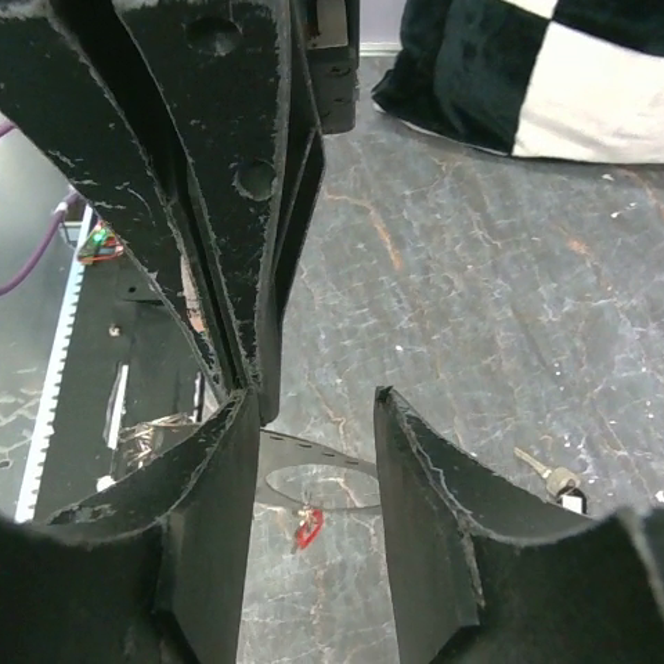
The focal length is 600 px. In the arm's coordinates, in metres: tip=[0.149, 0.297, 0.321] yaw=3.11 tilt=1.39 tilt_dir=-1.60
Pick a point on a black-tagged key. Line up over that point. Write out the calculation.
Black-tagged key: at (555, 482)
Where the gripper would land: (315, 570)
Offset right in the image ≈ 0.181 m
Offset up in the image ≈ 0.062 m
Image right, in the arm's axes = (cos(yaw), sin(yaw)) = (cos(3.11), sin(3.11)) = (-1.000, 0.032)
Image up, in the arm's axes = (-sin(yaw), cos(yaw)) = (-0.032, -1.000)
Move = offset right · image right + offset up · image up = 0.181 · (-1.000, 0.032) + 0.062 · (-0.032, -1.000) = (-0.183, -0.056) m
Goal = tip + move = (0.149, 0.297) + (-0.183, -0.056) = (-0.034, 0.241) m
Length of the move = √((-0.183)² + (-0.056)²) = 0.191 m
Already lined up (within 0.02 m)? 0.191 ≥ 0.02, so no
